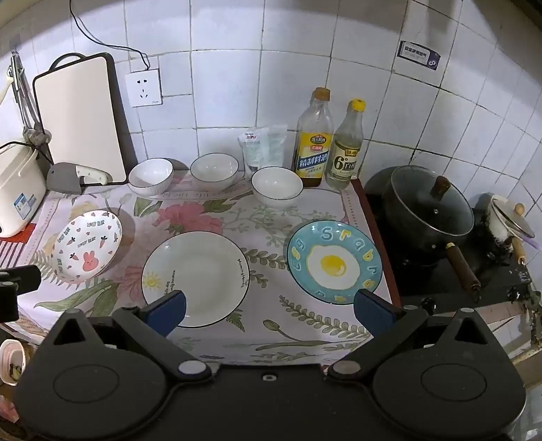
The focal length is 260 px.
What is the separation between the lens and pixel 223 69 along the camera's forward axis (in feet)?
1.632

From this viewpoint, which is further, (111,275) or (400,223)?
(400,223)

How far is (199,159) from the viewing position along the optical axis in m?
0.635

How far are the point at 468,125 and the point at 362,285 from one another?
1.909 ft

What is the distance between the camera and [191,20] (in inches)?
15.87

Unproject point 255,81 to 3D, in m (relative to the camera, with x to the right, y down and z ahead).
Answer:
(-0.033, -0.310, 0.525)

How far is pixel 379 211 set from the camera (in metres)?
0.694

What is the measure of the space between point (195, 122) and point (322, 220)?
1.256ft

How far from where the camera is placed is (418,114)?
22.41 inches

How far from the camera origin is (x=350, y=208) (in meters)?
0.637

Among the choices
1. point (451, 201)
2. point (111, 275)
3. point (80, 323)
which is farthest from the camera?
point (451, 201)

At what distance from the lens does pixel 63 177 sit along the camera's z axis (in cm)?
57.5

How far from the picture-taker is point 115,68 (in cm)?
45.4

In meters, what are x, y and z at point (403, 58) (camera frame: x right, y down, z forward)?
(0.305, -0.377, 0.460)

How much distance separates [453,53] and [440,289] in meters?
0.597

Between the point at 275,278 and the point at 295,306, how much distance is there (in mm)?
69

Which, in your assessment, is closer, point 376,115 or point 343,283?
point 343,283

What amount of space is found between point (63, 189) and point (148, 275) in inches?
18.01

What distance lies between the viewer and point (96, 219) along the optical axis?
522 mm

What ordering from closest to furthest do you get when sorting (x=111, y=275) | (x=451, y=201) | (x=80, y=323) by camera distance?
(x=80, y=323) < (x=111, y=275) < (x=451, y=201)

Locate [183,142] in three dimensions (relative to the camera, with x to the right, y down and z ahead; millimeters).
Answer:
(-227, -204, 632)

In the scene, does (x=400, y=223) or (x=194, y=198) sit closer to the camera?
(x=400, y=223)

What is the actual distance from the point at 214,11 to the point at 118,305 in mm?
605
